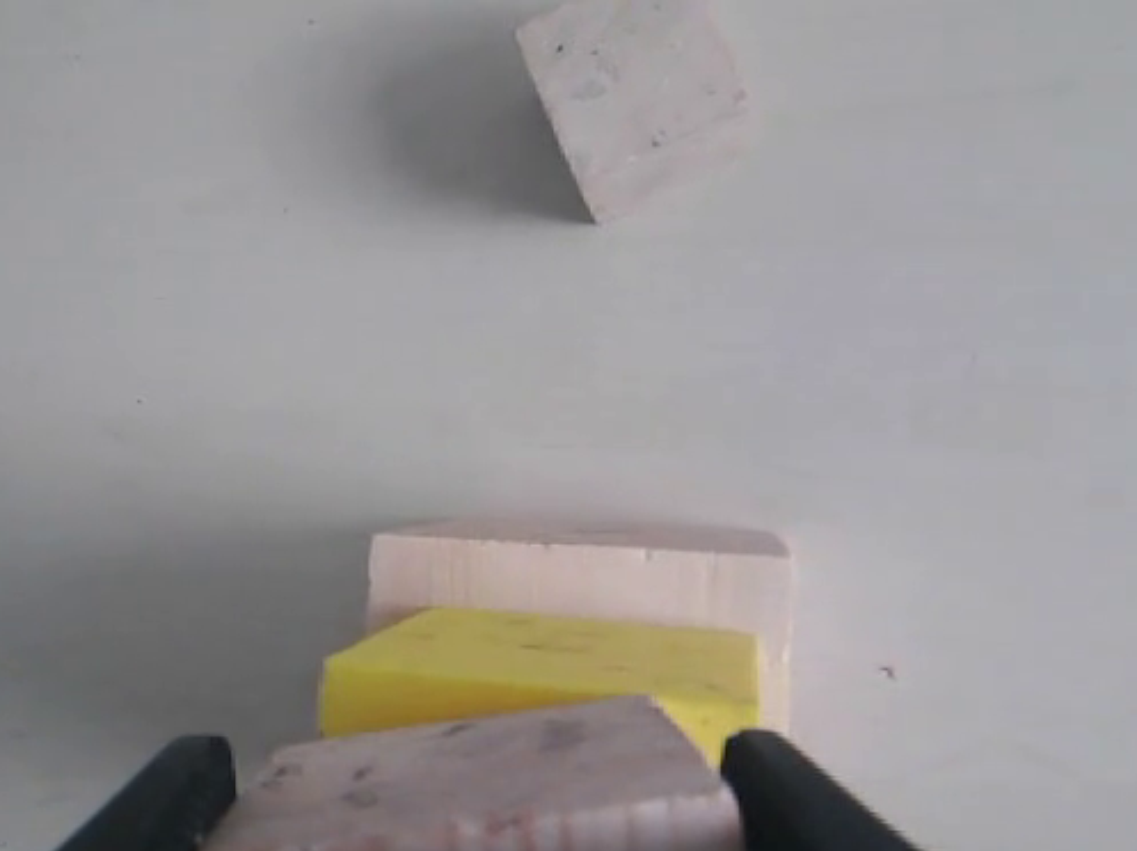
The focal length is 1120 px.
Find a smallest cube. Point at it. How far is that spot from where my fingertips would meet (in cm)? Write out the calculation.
Where the fingertips would meet: pixel (477, 820), depth ≈ 12.0 cm
Smallest cube: pixel (637, 78), depth ≈ 24.3 cm
Ahead = object depth − fingertip depth = 24.3 − 12.0 = 12.3 cm
Right of the fingertips ≈ 3.6 cm
Down from the fingertips ≈ -12.5 cm
Total distance = √(ahead² + right² + down²) = √(12.3² + 3.6² + (-12.5)²) = 17.9 cm
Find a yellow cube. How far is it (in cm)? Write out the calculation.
Position in the image: (449, 664)
Edge pixels: (325, 667), (756, 695)
Size in the image = √((756 − 325)² + (695 − 667)²) = 432 px
Real size ≈ 6.0 cm
Distance = focal length × real size / size in the image = 1120 × 6.0 / 432 = 15.6 cm
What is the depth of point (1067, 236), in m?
0.261
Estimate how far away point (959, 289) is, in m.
0.266
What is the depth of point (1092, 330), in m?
0.260
